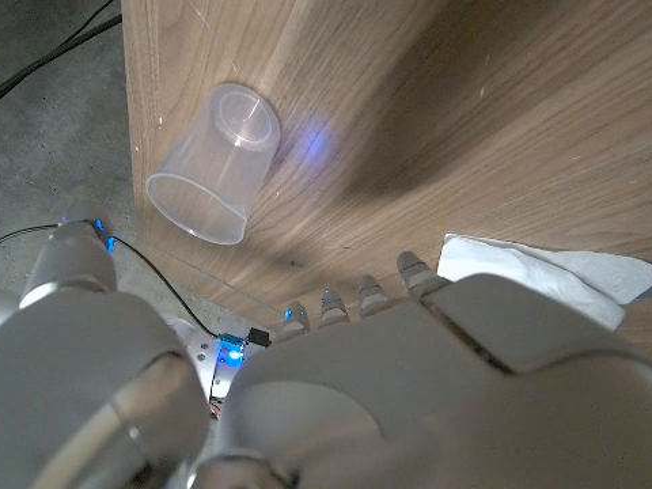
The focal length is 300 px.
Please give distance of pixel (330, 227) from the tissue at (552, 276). 201 mm.
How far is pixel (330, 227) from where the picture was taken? 353 mm.
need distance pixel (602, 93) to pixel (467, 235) 136 mm.
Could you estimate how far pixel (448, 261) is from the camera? 335 mm.
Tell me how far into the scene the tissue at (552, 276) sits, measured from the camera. 292 mm.
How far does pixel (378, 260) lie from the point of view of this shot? 382 mm.
